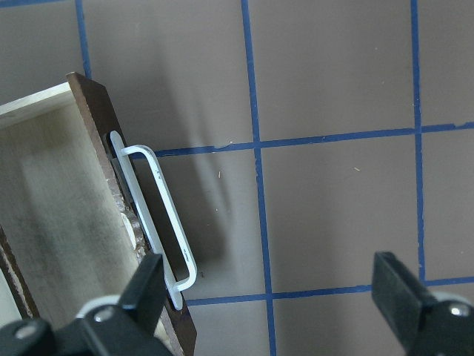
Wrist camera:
| fingertip-to-handle at x=171, y=211 lateral offset | left 91 mm |
| axial distance tip to the handle at x=171, y=211 | 199 mm |
